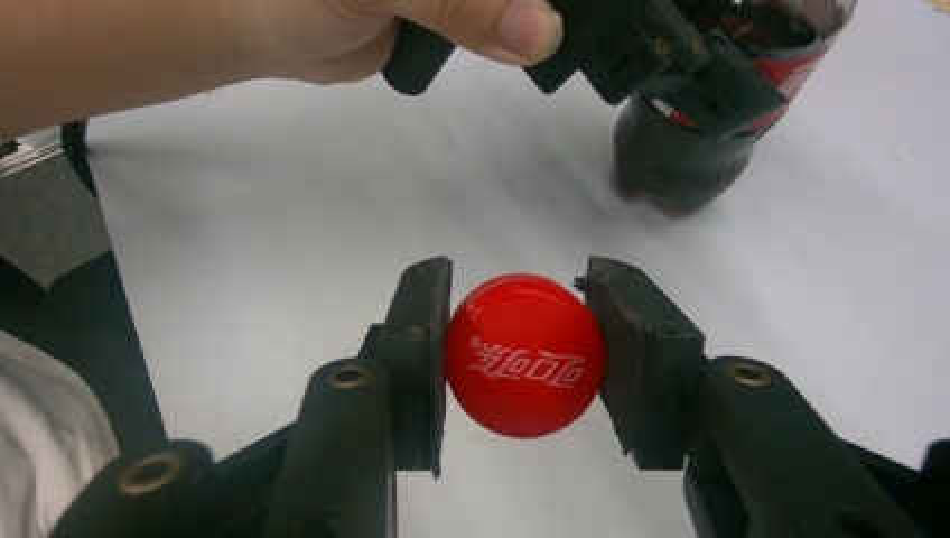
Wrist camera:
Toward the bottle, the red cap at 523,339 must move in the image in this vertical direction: up.
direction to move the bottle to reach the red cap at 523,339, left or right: left
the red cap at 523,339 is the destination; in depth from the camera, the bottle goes closer
